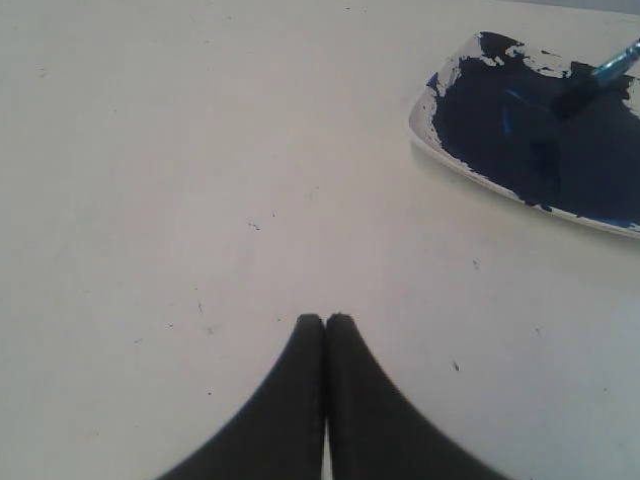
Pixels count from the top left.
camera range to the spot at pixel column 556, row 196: 0.356 metres.
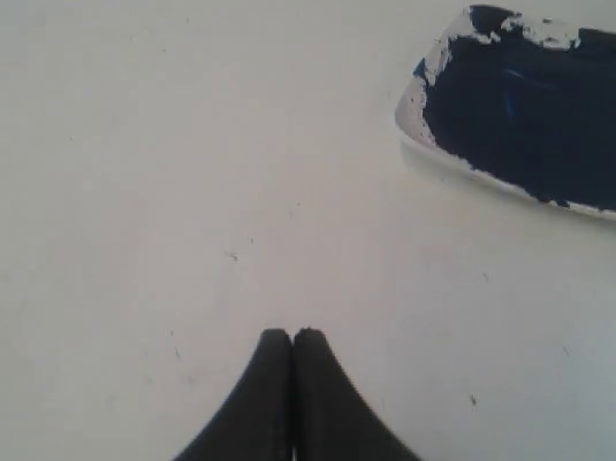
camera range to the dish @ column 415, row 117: 0.402 metres.
